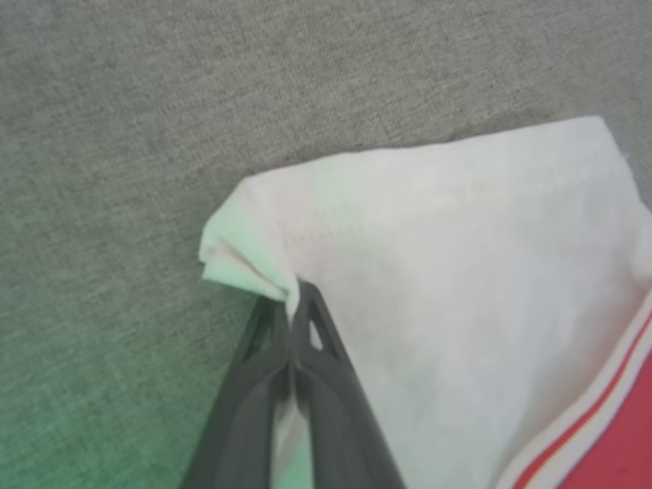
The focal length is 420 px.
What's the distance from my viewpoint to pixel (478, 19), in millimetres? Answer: ~132mm
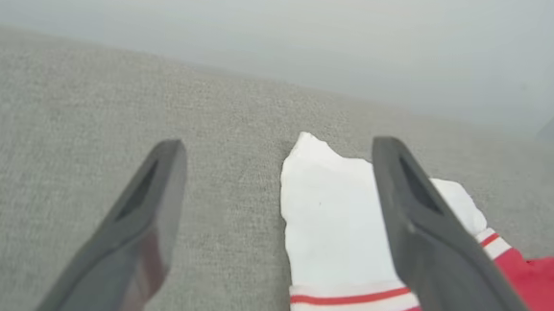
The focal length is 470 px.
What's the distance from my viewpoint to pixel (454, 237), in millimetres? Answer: ~78mm
